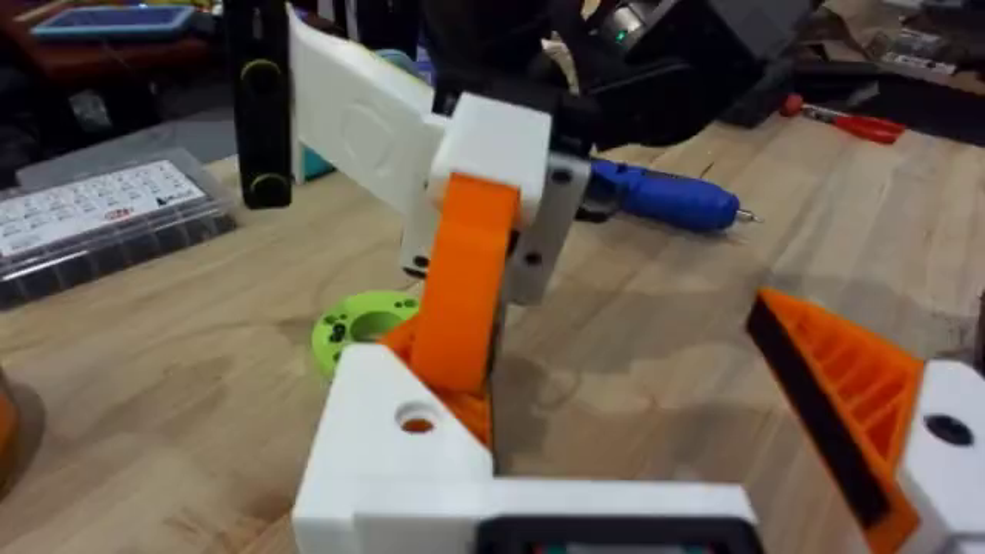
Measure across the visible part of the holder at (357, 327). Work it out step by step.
True size: about 8.0 cm
Edge pixels: (314, 354), (399, 290)
Apparent size = sqrt((399 - 314)^2 + (354 - 290)^2) = 106 px
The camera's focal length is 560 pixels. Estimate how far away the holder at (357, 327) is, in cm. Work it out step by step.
Depth = focal length * true size / apparent size = 560 * 8.0 / 106 = 42.3 cm
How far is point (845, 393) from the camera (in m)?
0.105
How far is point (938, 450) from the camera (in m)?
0.087
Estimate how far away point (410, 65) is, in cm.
70.9
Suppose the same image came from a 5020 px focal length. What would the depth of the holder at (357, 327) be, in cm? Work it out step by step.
Depth = focal length * true size / apparent size = 5020 * 8.0 / 106 = 378.9 cm
